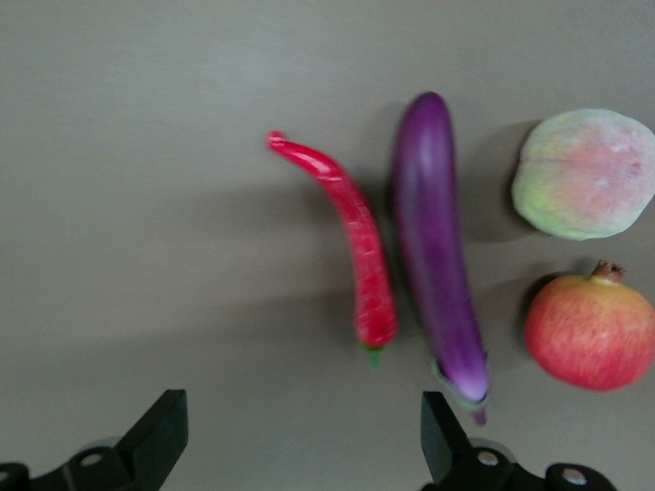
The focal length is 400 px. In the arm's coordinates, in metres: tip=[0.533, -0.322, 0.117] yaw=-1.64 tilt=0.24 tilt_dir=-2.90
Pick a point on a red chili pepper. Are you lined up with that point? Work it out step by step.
Red chili pepper: at (376, 322)
Going straight down, the gripper lands at: (302, 282)
Error right in the image ≈ 0.050 m
Error up in the image ≈ -0.025 m
Image right, in the arm's axes = (cos(yaw), sin(yaw)) = (cos(-1.64), sin(-1.64)) = (-0.069, -0.998)
Image up, in the arm's axes = (-sin(yaw), cos(yaw)) = (0.998, -0.069)
Move = error right × image right + error up × image up = 0.050 × (-0.069, -0.998) + (-0.025) × (0.998, -0.069) = (-0.028, -0.048) m
Goal = tip + move = (0.533, -0.322) + (-0.028, -0.048) = (0.505, -0.370) m
Length of the move = √((-0.028)² + (-0.048)²) = 0.056 m
Lined up (within 0.02 m)? 0.056 ≥ 0.02, so no
